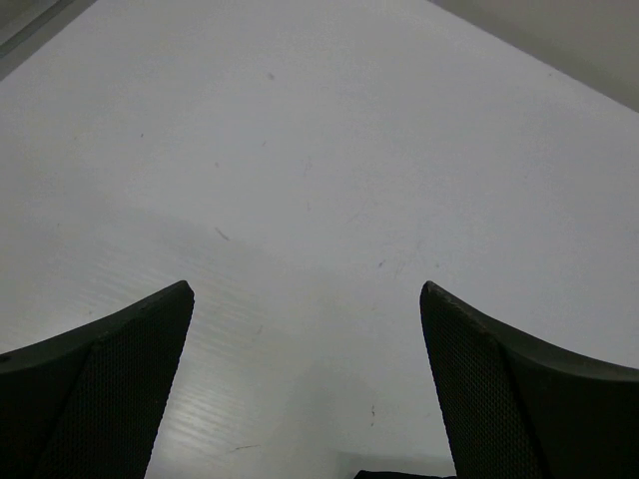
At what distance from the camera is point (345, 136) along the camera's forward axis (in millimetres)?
339

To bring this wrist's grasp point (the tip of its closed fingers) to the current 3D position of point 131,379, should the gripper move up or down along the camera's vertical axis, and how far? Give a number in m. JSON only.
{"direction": "down", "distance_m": 0.019}

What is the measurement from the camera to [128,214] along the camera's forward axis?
0.24 meters

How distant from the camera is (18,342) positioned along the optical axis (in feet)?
0.64

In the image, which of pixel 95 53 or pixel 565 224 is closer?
pixel 95 53

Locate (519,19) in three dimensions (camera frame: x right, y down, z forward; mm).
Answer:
(276, -309, 535)

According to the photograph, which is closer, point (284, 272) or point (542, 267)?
point (284, 272)

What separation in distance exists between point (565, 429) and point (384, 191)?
273mm

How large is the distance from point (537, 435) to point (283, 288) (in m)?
0.20

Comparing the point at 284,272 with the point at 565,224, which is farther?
the point at 565,224

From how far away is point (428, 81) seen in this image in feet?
1.39

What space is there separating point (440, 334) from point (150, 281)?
174 millimetres

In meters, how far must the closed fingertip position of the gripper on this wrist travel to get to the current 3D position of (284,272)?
0.11

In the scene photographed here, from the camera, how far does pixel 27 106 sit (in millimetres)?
258

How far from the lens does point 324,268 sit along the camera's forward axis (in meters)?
0.27

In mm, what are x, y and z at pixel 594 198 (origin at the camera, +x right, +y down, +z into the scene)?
(295, -48, 416)

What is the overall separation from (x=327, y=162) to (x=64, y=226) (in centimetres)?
18.9

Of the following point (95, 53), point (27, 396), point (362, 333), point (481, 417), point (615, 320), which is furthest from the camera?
point (615, 320)

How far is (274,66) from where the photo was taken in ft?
1.16

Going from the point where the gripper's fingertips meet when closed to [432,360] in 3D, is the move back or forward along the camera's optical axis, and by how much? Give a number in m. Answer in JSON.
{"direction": "back", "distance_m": 0.020}

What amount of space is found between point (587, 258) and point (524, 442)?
36.1 centimetres

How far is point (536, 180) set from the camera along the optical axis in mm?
397

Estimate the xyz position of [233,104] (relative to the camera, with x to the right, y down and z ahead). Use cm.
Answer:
(-7.0, -11.3, 31.7)

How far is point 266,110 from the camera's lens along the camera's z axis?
0.33 metres

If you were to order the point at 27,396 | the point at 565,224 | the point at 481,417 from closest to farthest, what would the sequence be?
1. the point at 27,396
2. the point at 481,417
3. the point at 565,224

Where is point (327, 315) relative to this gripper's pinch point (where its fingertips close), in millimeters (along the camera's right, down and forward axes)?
(11, 30, 105)

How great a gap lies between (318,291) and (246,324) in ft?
0.17
